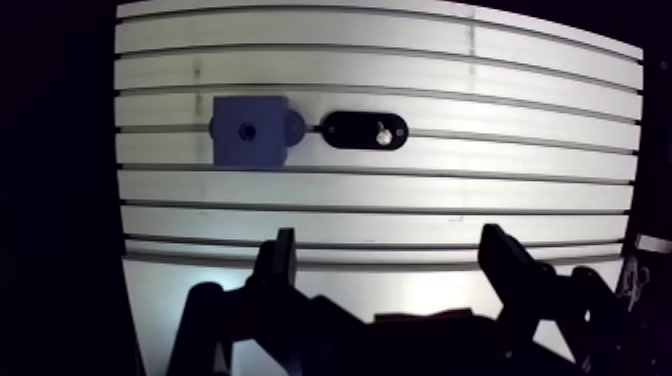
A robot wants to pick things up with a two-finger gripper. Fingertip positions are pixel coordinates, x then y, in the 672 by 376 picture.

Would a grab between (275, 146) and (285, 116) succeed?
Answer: No

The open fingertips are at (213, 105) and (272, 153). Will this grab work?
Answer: No

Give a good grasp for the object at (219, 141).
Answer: [[251, 90], [263, 167]]

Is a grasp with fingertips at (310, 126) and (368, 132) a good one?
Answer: No

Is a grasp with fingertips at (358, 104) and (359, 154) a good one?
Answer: Yes

